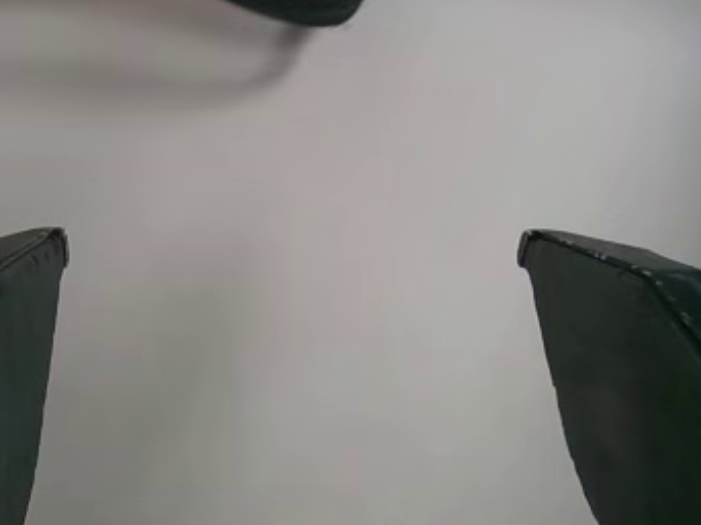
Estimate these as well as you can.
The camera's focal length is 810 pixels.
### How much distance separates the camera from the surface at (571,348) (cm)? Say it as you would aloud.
Ten centimetres.

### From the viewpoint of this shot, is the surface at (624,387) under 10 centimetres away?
Yes.

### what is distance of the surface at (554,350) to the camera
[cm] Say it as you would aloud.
Ten centimetres.

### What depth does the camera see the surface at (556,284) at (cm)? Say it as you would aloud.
Ten centimetres.

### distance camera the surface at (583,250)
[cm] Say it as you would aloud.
Nine centimetres.

